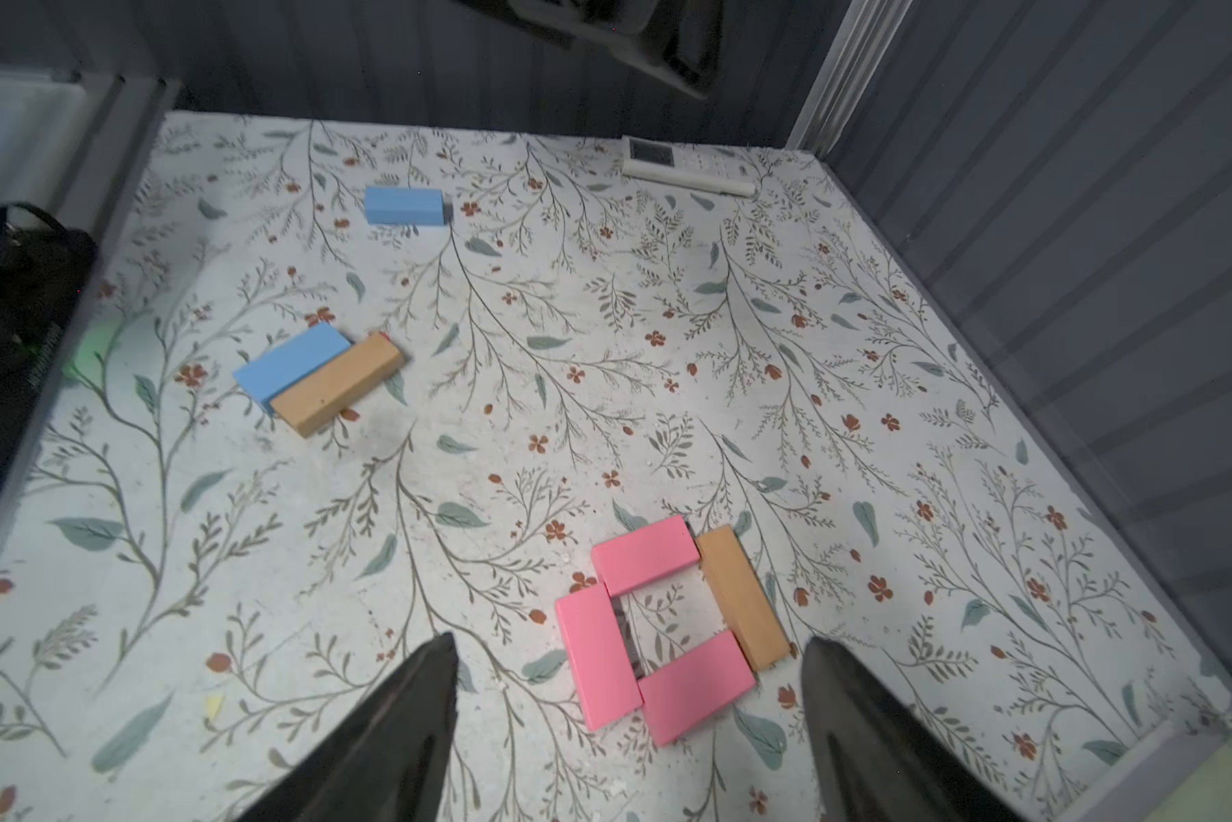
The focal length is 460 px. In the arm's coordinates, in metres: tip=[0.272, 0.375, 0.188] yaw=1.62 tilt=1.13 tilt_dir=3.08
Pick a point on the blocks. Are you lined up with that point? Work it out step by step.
Blocks: at (644, 567)
Where the gripper would land, going straight down: (555, 732)
Error right in the picture ≈ 0.041 m
Error up in the picture ≈ 0.076 m
Picture right, in the arm's axes = (cos(yaw), sin(yaw)) = (cos(1.62), sin(1.62)) = (-0.049, 0.999)
Picture up, in the arm's axes = (-sin(yaw), cos(yaw)) = (-0.999, -0.049)
Move = error right × picture right + error up × picture up = 0.041 × (-0.049, 0.999) + 0.076 × (-0.999, -0.049) = (-0.078, 0.037) m
Target = tip + move = (0.272, 0.375) + (-0.078, 0.037) = (0.194, 0.412) m
Distance to move = √((-0.078)² + 0.037²) = 0.086 m
Lined up (within 0.02 m)? 0.086 ≥ 0.02, so no
